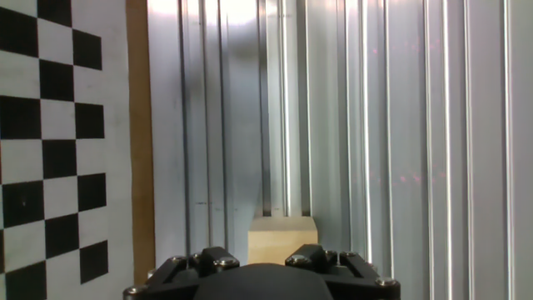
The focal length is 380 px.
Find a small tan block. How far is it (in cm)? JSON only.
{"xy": [278, 234], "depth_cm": 32.2}
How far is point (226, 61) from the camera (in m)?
0.381
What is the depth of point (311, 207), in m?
0.381
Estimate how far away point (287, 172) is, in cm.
38.2
